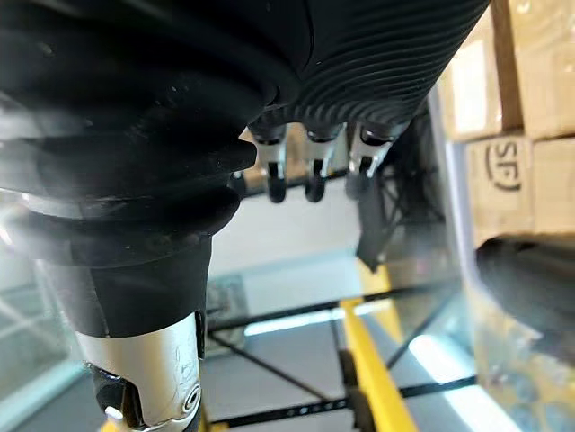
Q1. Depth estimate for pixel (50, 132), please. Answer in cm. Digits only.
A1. 4.8

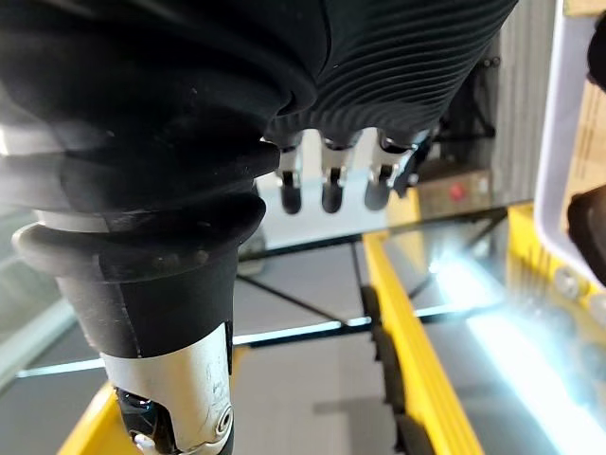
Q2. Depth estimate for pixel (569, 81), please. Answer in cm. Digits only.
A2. 35.8

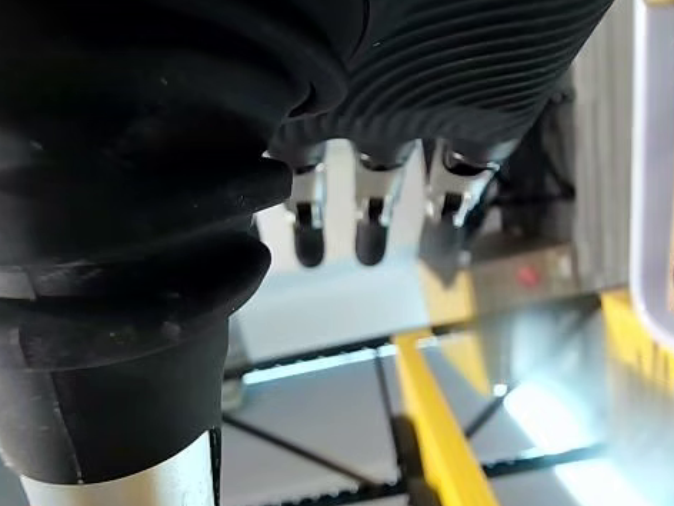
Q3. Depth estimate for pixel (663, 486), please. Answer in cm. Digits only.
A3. 88.1

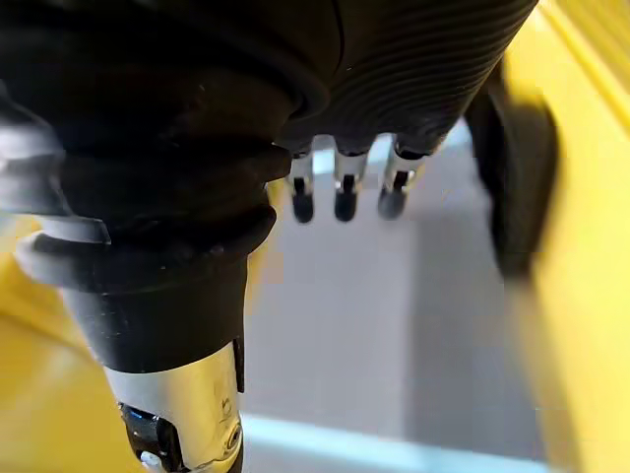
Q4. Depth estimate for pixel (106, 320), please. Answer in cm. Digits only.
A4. 6.6

